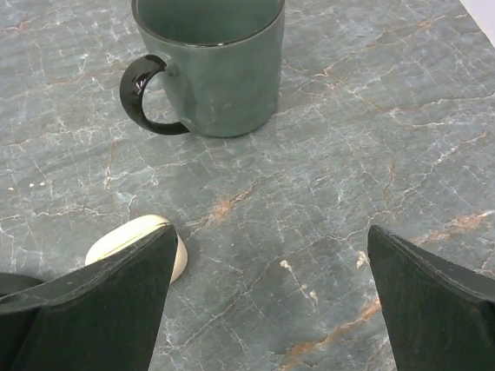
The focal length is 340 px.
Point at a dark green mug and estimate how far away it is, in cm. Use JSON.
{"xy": [213, 31], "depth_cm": 23.8}
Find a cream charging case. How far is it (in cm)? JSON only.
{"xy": [140, 227], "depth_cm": 19.5}
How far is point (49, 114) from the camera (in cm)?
26.5
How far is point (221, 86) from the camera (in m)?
0.202
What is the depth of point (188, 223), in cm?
22.2
